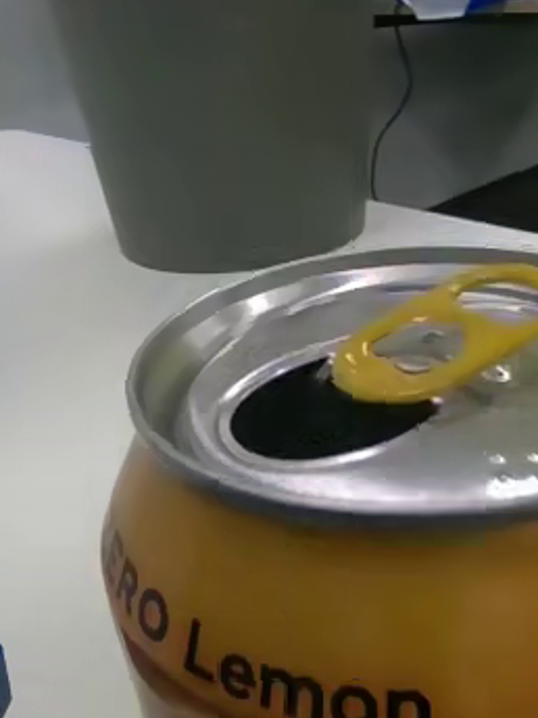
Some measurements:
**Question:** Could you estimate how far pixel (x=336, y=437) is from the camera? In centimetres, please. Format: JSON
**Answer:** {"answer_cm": 7.5}

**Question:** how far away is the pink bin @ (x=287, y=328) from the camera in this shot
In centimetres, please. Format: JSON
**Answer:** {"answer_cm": null}

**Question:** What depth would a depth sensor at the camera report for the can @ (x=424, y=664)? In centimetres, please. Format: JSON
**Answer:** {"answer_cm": 6.0}

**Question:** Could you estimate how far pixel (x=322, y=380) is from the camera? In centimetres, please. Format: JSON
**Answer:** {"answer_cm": 8.4}

